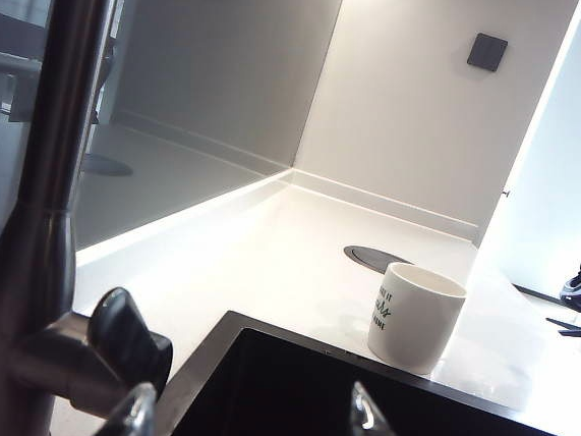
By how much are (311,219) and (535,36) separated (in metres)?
0.814

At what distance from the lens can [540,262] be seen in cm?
367.3

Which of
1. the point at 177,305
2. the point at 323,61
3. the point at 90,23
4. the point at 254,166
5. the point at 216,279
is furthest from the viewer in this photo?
the point at 323,61

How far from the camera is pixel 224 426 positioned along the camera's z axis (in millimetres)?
466

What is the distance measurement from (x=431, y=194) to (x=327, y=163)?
1.073 ft

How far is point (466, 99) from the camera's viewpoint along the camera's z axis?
1.311m

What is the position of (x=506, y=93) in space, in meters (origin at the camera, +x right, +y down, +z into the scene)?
(0.606, -0.350, 1.296)

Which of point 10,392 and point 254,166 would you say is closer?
point 10,392

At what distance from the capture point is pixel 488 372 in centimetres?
53.1

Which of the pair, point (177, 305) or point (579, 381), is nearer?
point (177, 305)

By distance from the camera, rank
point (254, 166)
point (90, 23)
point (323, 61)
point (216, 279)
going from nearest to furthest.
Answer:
point (90, 23), point (216, 279), point (254, 166), point (323, 61)

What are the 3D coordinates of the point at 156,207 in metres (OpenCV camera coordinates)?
(-0.160, -0.013, 0.554)

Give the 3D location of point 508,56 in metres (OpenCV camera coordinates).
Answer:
(0.600, -0.445, 1.273)

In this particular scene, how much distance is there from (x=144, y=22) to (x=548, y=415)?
1.797 feet

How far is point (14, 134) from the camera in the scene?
305 mm

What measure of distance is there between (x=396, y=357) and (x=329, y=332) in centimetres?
7.6

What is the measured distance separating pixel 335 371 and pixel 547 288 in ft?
12.650

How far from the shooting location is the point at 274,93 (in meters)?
0.928

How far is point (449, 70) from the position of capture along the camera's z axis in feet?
4.259

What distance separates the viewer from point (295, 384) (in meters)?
0.460

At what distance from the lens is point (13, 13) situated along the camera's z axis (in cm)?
27.3

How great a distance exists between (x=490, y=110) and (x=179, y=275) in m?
1.103

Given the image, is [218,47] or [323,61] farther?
[323,61]
